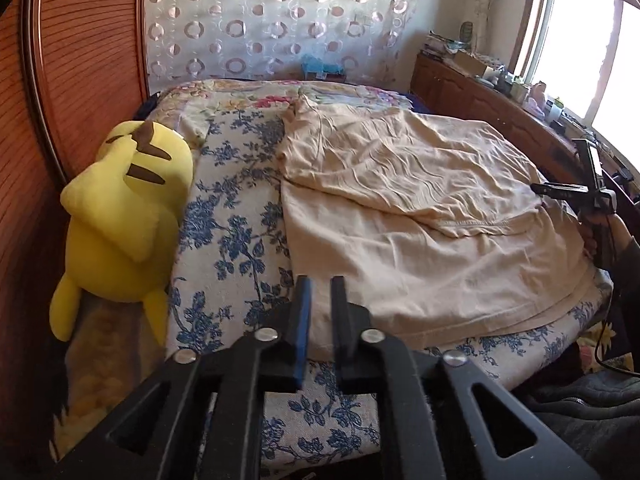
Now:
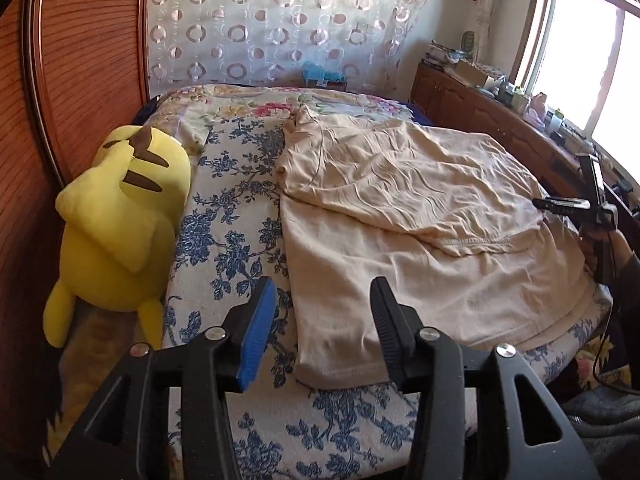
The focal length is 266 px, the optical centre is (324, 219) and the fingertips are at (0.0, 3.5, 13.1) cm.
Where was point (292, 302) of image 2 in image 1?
[293, 280]
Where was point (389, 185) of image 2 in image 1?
[387, 170]
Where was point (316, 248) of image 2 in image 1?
[316, 229]
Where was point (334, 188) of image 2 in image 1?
[333, 172]
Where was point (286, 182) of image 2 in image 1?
[286, 168]
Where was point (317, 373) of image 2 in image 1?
[318, 347]
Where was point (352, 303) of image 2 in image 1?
[351, 278]
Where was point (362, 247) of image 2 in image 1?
[361, 228]
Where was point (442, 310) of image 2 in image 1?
[440, 288]
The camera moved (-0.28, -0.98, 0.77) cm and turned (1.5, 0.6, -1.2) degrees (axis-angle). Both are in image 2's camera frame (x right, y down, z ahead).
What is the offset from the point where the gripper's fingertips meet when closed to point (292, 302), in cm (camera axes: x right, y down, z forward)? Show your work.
Match in image 1: (293, 280)
Lens distortion: too large to triangulate
Depth by eye ≈ 18.0 cm
Right of the camera ≈ -2.2 cm
Down from the camera ≈ 5.8 cm
From the fingertips = (right, down, depth) - fingertips = (-2.2, 5.8, 18.0) - (0.0, 3.5, 13.1) = (-2.2, 2.3, 4.9) cm
Is that point where the fingertips would close? no
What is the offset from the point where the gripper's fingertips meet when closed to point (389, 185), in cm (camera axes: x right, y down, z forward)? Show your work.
Match in image 1: (387, 170)
Lens distortion: small
With the camera's turn undone = (387, 170) rotated by (-1.5, -0.6, 1.2) degrees = (385, 179)
Shift in y = 179 - 185 = -6 px, too small to triangulate
Depth by eye ≈ 28.8 cm
Right of the camera ≈ 7.2 cm
Down from the camera ≈ -3.8 cm
From the fingertips = (right, down, depth) - fingertips = (7.2, -3.8, 28.8) - (0.0, 3.5, 13.1) = (7.2, -7.3, 15.7) cm
Is that point where the fingertips would close? no
